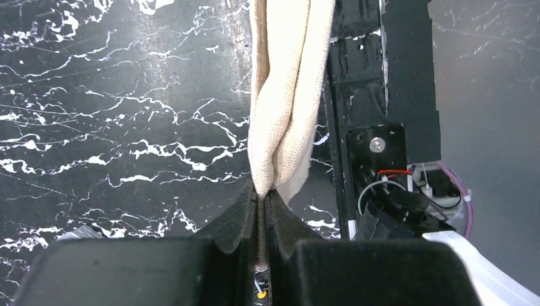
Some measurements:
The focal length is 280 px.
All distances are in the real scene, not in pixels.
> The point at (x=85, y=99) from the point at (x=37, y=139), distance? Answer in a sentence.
My estimate is 4.4 inches.
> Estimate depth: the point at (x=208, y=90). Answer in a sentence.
I'd estimate 14.3 inches.
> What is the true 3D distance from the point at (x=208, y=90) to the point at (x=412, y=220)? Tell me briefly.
About 11.0 inches apart.
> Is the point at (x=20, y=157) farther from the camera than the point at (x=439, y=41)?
Yes
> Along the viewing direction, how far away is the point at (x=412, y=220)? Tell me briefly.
Looks like 9.4 inches.
